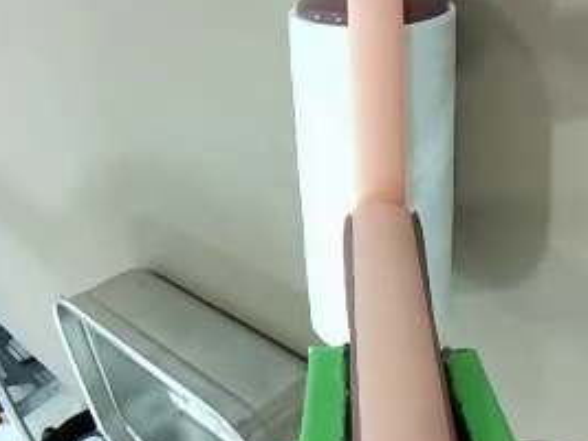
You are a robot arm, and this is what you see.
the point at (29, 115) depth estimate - 50.4 centimetres
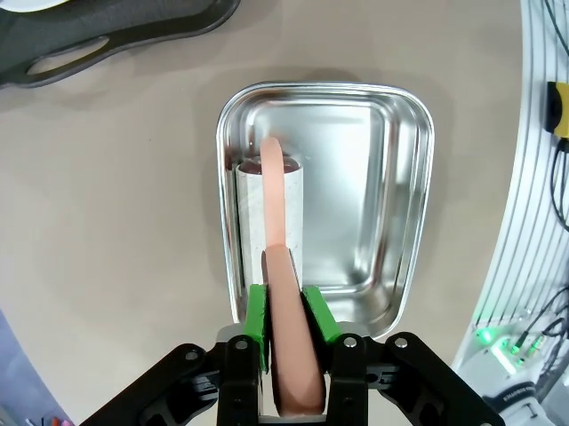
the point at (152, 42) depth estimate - 18.1 centimetres
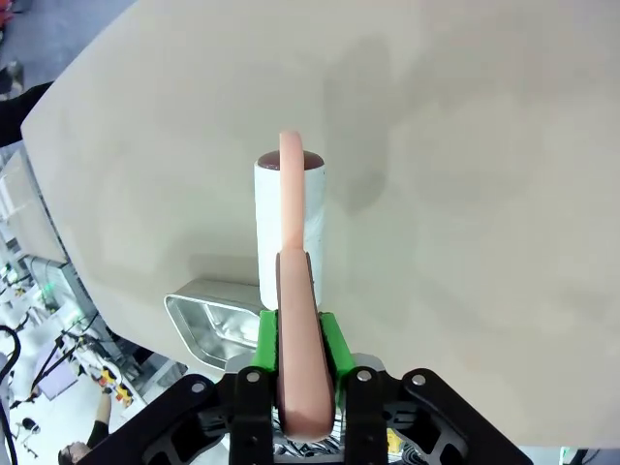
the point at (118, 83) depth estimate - 36.3 centimetres
